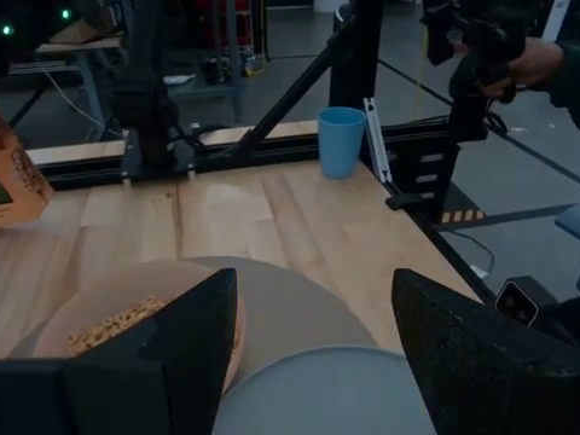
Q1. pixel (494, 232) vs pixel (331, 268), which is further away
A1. pixel (494, 232)

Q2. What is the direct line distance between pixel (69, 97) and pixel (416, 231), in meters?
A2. 3.68m

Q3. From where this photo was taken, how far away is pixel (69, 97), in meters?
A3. 3.37m

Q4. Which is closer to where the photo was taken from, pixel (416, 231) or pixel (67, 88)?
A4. pixel (416, 231)

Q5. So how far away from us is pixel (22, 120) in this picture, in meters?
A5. 3.10m

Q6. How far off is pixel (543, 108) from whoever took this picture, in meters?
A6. 3.45m

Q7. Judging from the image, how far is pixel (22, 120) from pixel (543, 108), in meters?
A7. 4.41m

